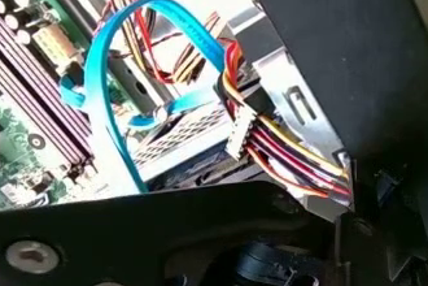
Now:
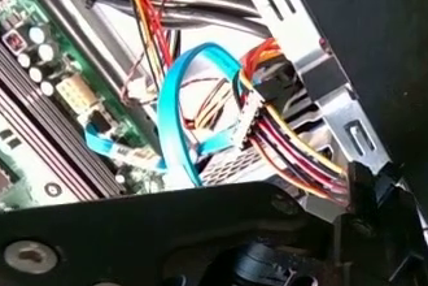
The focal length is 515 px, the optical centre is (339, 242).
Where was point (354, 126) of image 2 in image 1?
[294, 93]
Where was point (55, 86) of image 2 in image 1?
[32, 35]
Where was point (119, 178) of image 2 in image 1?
hidden
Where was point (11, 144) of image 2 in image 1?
out of view
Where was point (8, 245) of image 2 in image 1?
on the gripper
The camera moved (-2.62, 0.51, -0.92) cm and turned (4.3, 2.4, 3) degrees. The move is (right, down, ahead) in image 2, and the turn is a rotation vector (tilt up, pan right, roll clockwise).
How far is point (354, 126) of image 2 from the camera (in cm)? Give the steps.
In image 1: (294, 93)
Lens distortion: small
Corrected for the turn = (294, 93) rotated by (-4.3, -2.4, -3) degrees = (267, 137)
Parallax in x = 267 - 354 = -87 px
Pixels from centre = 267 - 339 = -72 px
Depth = (focal length * move right - pixels from centre * move ahead) / parallax = (515 * (-2.62) - (-72) * (-0.92)) / (-87) = (-1349.3 - 66.24) / (-87) = -1415.54 / (-87) = 16.3 cm
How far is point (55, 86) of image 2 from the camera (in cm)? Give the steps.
In image 1: (32, 35)
Lens distortion: small
Corrected for the turn = (32, 35) rotated by (-4.3, -2.4, -3) degrees = (1, 91)
Parallax in x = 1 - 55 = -54 px
Pixels from centre = 1 - 339 = -338 px
Depth = (focal length * move right - pixels from centre * move ahead) / parallax = (515 * (-2.62) - (-338) * (-0.92)) / (-54) = (-1349.3 - 310.96) / (-54) = -1660.26 / (-54) = 30.7 cm
